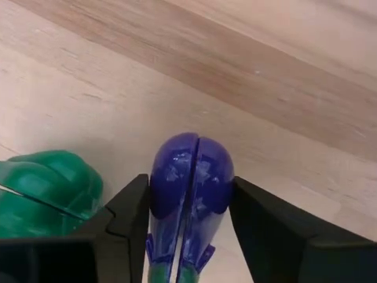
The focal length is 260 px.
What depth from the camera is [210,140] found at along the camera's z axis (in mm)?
92

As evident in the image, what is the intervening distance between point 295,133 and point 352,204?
0.041 metres

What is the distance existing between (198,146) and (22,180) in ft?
0.210

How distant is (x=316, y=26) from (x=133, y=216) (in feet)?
0.326

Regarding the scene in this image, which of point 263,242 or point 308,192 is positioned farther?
point 308,192

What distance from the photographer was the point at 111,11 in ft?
0.354

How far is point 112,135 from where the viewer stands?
0.120 metres

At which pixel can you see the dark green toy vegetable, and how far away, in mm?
[42, 192], 84 mm

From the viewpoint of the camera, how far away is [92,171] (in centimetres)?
10.4

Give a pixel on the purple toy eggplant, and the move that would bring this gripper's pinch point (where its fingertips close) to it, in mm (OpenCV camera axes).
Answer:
(191,188), offset (2, -3, -24)

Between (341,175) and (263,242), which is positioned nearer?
(263,242)

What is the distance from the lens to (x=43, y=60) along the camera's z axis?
11.4 cm

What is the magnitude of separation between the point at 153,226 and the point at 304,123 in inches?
2.99

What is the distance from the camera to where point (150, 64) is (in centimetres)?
11.2

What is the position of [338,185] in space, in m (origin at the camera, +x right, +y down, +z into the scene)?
(0.065, 0.019, 0.118)

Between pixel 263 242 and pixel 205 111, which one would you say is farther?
pixel 205 111

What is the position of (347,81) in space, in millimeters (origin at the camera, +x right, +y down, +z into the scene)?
(63, -24, 108)

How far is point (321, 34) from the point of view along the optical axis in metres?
0.105

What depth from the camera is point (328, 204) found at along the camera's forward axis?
4.71 inches
